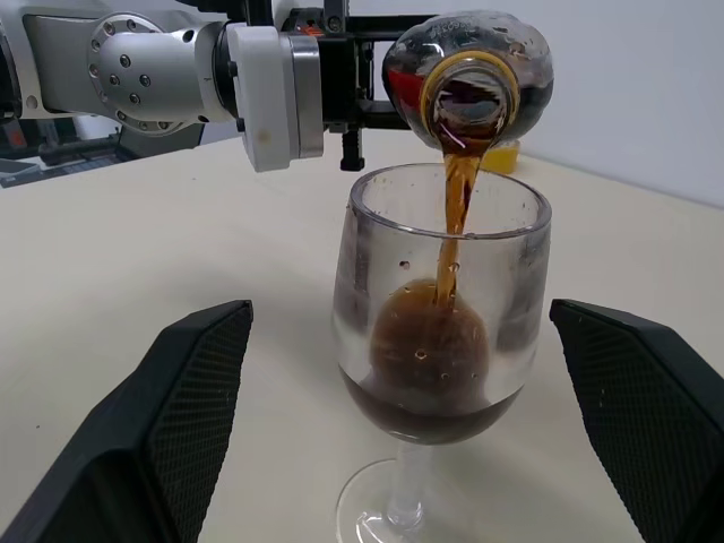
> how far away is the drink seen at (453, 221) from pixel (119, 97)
7.3 in
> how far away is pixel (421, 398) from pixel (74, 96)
9.3 in
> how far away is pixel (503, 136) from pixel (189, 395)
4.8 in
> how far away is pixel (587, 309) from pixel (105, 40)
9.8 in
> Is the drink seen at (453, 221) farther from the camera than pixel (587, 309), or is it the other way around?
The drink seen at (453, 221)
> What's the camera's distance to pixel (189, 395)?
2.7 in
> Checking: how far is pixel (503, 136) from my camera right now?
5.6 in
